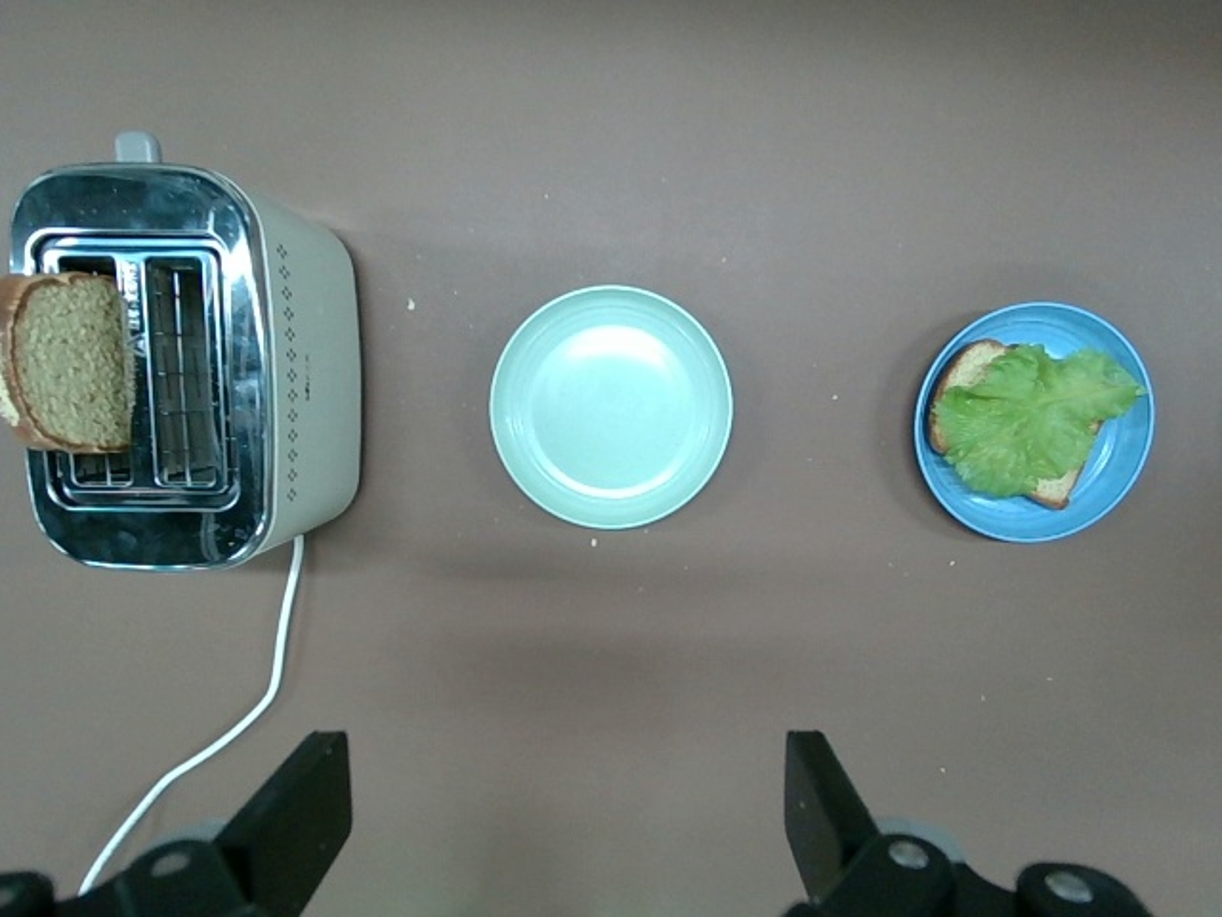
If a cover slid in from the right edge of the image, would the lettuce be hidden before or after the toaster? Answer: Before
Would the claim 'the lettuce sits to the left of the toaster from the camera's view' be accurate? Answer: No
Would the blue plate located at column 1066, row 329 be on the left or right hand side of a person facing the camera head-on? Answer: Left
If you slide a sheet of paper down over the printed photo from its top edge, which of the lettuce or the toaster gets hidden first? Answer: The toaster
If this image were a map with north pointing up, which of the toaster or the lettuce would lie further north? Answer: The toaster
